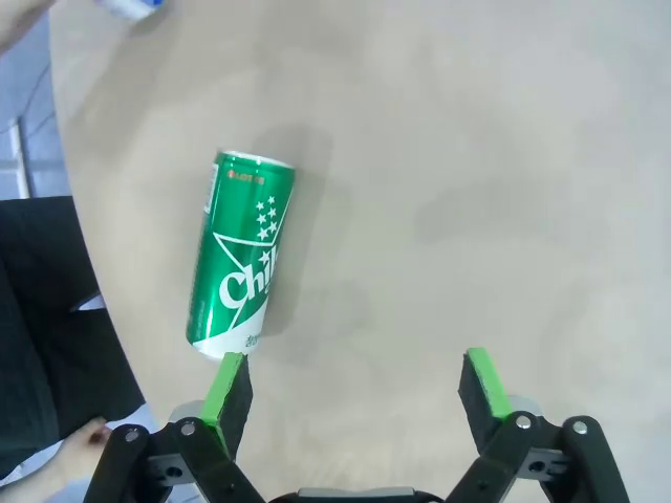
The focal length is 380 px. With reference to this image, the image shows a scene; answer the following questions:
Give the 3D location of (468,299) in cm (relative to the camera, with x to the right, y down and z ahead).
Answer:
(9.2, 2.8, 24.9)

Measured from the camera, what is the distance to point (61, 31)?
0.265 m

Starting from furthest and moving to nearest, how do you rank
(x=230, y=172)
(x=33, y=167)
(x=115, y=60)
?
(x=33, y=167), (x=115, y=60), (x=230, y=172)

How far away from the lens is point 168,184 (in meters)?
0.270

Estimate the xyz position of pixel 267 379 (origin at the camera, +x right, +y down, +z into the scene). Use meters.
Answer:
(-0.052, 0.095, 0.283)

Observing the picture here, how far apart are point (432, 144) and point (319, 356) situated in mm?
169

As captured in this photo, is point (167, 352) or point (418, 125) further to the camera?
point (167, 352)

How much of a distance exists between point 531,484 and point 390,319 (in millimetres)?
212

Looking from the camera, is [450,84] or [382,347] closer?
[450,84]

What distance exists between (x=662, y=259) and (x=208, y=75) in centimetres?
37.8

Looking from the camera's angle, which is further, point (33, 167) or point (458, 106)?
point (33, 167)

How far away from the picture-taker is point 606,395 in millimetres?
243

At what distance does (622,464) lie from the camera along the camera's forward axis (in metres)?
0.250

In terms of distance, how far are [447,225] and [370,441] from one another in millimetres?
178

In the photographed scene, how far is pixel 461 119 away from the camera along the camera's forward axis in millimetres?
231

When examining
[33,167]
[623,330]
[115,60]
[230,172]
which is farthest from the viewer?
[33,167]

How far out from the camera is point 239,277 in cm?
22.4

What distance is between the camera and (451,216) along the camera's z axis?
242mm

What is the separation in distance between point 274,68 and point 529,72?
0.588 feet

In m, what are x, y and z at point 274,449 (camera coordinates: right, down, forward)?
(-0.051, 0.163, 0.295)

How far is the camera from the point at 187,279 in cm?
28.0

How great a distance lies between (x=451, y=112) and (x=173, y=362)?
289 millimetres

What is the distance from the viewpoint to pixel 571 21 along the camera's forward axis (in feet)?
0.665
